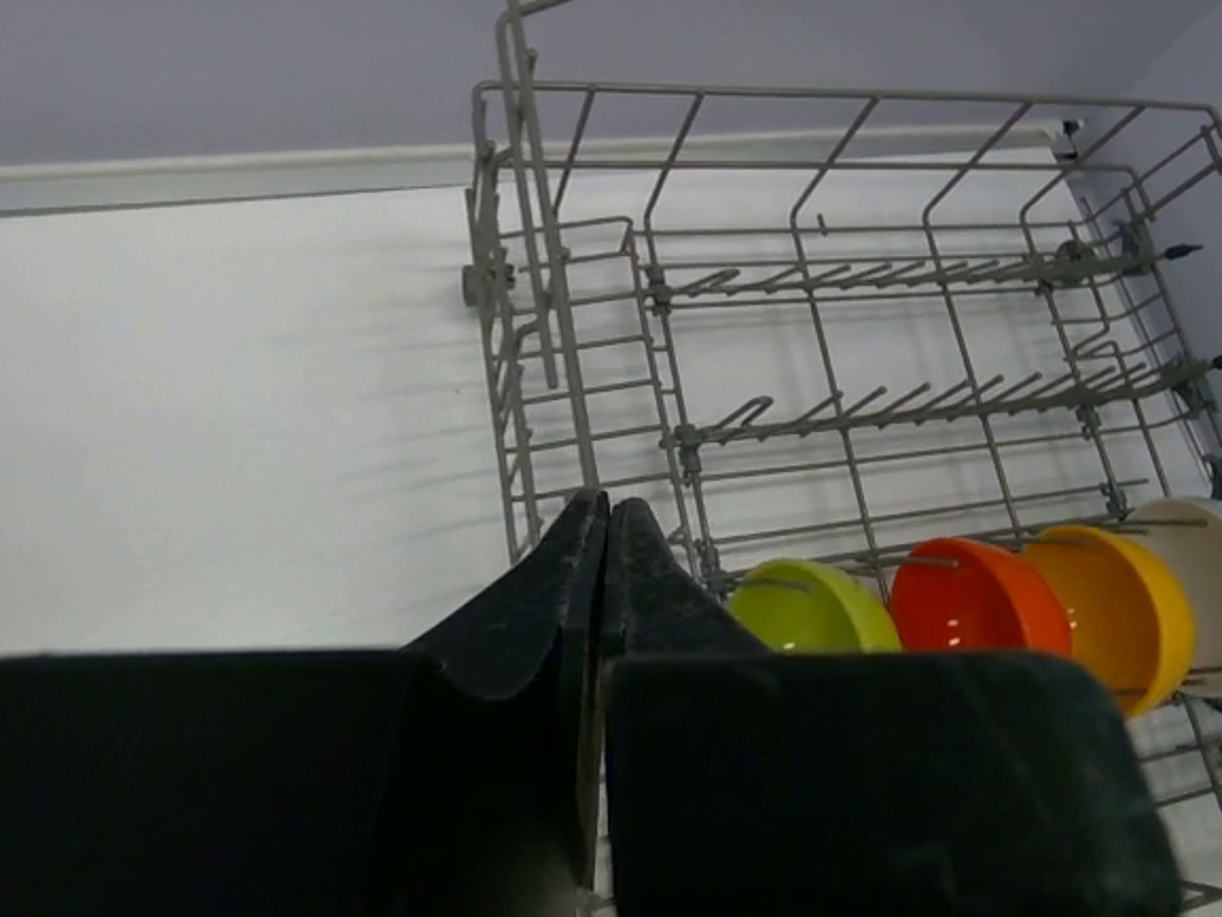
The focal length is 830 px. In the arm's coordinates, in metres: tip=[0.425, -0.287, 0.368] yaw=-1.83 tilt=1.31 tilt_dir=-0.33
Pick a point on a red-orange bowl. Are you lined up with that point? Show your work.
Red-orange bowl: at (964, 594)
Going straight down, the gripper lands at: (483, 690)
Error right in the image ≈ 0.245 m
Error up in the image ≈ 0.046 m
Image right, in the arm's axes = (cos(yaw), sin(yaw)) = (cos(-1.83), sin(-1.83)) = (-0.256, -0.967)
Image up, in the arm's axes = (-sin(yaw), cos(yaw)) = (0.967, -0.256)
Move = error right · image right + error up · image up = 0.245 · (-0.256, -0.967) + 0.046 · (0.967, -0.256) = (-0.018, -0.249) m
New position = tip + move = (0.425, -0.287) + (-0.018, -0.249) = (0.407, -0.536) m
Distance to move = √((-0.018)² + (-0.249)²) = 0.250 m
Lined up (within 0.02 m)? 0.250 ≥ 0.02, so no
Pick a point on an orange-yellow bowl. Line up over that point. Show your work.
Orange-yellow bowl: at (1134, 630)
Going straight down, the gripper lands at: (483, 690)
Error right in the image ≈ 0.329 m
Error up in the image ≈ 0.026 m
Image right, in the arm's axes = (cos(yaw), sin(yaw)) = (cos(-1.83), sin(-1.83)) = (-0.256, -0.967)
Image up, in the arm's axes = (-sin(yaw), cos(yaw)) = (0.967, -0.256)
Move = error right · image right + error up · image up = 0.329 · (-0.256, -0.967) + 0.026 · (0.967, -0.256) = (-0.059, -0.325) m
New position = tip + move = (0.425, -0.287) + (-0.059, -0.325) = (0.366, -0.612) m
Distance to move = √((-0.059)² + (-0.325)²) = 0.330 m
Lined up before moving (within 0.02 m)? 0.330 ≥ 0.02, so no
